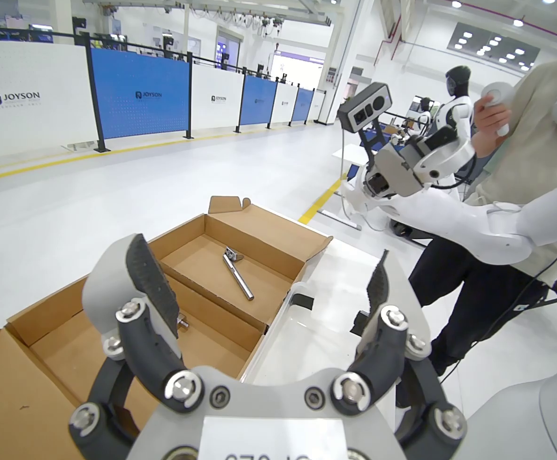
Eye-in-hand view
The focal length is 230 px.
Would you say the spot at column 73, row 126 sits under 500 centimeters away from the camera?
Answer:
yes
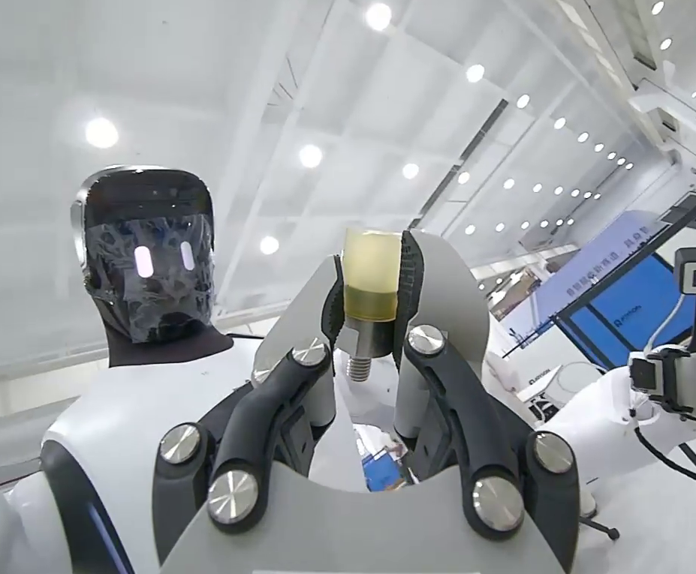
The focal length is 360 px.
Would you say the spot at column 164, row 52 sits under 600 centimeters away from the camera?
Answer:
yes
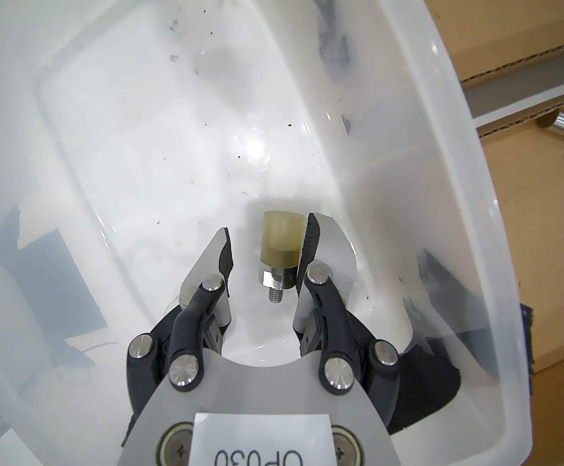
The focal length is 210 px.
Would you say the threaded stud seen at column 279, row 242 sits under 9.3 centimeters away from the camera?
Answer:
no
